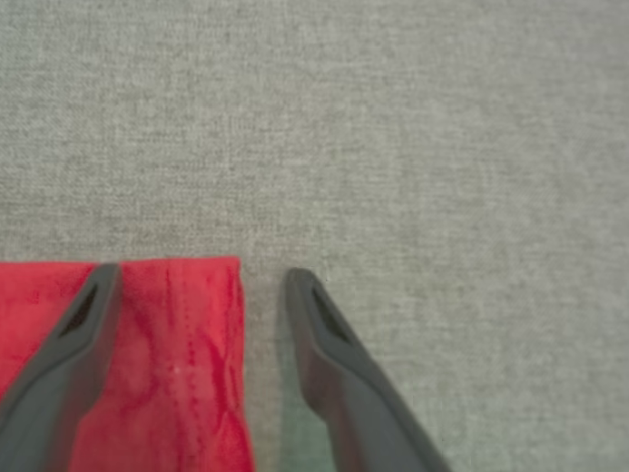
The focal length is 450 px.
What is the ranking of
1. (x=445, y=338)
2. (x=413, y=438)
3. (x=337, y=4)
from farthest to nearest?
(x=337, y=4)
(x=445, y=338)
(x=413, y=438)

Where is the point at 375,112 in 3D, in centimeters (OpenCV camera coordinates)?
(1.5, -3.3, 12.5)

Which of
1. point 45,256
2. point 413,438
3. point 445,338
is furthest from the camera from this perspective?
point 445,338

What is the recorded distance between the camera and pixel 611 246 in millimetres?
133

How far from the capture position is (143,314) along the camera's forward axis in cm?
9.3

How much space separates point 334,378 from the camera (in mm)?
79

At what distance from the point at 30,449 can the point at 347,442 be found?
48mm

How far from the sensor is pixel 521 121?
0.138 meters

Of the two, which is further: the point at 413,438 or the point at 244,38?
the point at 244,38

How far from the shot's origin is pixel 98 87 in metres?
0.105

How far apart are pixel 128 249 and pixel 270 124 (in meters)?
0.048

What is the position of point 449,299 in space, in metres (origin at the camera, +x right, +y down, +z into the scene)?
(0.031, 0.015, 0.114)

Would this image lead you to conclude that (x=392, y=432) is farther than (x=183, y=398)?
No

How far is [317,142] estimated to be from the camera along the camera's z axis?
117 millimetres

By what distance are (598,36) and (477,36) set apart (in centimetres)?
4.2

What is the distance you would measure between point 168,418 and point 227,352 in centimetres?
1.9

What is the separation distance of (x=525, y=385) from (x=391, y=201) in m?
0.052

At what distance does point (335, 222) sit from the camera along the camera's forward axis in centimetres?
11.1

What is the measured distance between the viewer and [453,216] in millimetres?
121

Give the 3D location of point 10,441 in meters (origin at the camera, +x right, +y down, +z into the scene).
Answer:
(-0.043, 0.030, 0.054)

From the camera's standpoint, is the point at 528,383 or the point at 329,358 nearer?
the point at 329,358

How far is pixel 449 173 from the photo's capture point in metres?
0.125

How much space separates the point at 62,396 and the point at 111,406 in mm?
25
